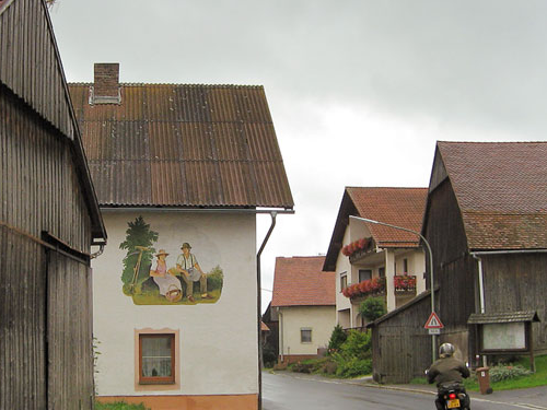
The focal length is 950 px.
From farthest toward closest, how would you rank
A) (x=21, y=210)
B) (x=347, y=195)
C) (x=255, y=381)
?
(x=347, y=195)
(x=255, y=381)
(x=21, y=210)

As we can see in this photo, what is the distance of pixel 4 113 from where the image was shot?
14.1m

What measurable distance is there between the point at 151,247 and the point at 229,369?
11.7ft

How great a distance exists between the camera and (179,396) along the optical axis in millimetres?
23075

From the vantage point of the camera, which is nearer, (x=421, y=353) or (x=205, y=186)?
(x=205, y=186)

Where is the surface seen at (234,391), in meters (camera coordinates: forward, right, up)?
(23.14, -0.95, -4.58)

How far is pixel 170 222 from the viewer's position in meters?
23.6

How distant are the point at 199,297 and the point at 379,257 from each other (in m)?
31.8

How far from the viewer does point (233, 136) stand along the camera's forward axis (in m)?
25.5

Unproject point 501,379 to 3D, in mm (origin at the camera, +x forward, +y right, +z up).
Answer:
(32162, 7744, -5943)

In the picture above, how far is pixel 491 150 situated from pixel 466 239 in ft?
25.2

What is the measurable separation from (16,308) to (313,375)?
41.2 meters

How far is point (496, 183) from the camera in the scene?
38829 mm

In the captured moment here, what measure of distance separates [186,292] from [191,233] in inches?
58.0

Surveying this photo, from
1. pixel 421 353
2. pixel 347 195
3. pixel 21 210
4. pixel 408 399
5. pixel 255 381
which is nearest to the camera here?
pixel 21 210

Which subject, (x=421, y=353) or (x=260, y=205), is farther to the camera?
(x=421, y=353)

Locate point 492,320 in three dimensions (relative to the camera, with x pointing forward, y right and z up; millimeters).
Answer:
(33891, 7845, -4148)

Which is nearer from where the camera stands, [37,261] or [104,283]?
[37,261]

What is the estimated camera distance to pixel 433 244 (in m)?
42.5

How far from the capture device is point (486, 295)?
1380 inches

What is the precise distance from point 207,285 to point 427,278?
74.3ft

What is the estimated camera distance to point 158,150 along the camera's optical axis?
24.8 meters

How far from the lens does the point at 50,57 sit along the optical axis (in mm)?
16105
